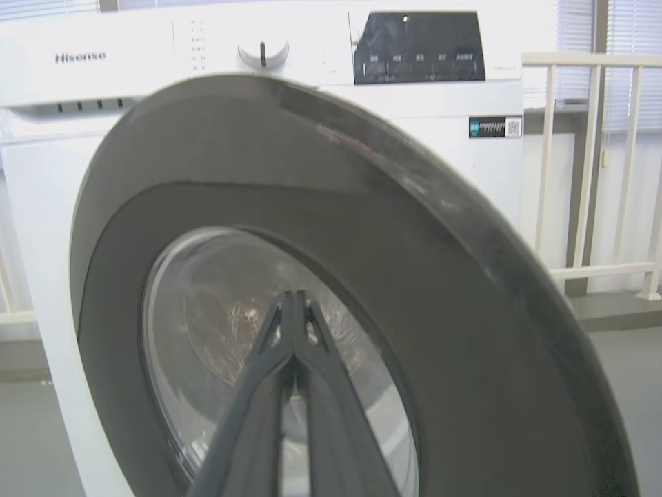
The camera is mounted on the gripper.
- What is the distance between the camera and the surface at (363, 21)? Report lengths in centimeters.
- Its depth is about 38.1 centimeters.
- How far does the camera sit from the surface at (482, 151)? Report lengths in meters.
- Around 0.406 meters.
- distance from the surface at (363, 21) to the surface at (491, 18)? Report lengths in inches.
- Roughly 6.1 inches.
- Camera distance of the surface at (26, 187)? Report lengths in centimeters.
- 33.9 centimeters.
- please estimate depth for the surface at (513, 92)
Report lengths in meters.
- The depth is 0.408 meters.
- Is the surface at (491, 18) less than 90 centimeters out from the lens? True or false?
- true
